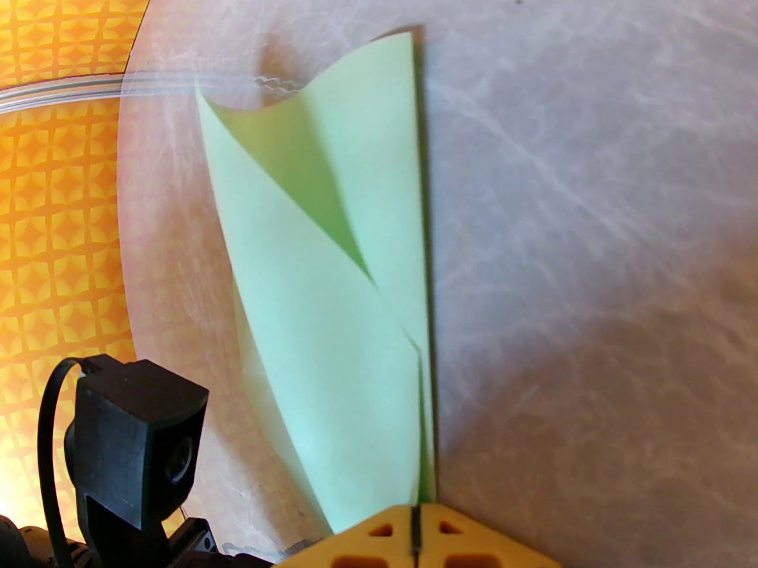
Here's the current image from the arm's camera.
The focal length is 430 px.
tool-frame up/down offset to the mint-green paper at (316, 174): Up 6.7 cm.
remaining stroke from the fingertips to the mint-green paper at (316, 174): 3.7 cm.
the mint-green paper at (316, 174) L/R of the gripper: Left.
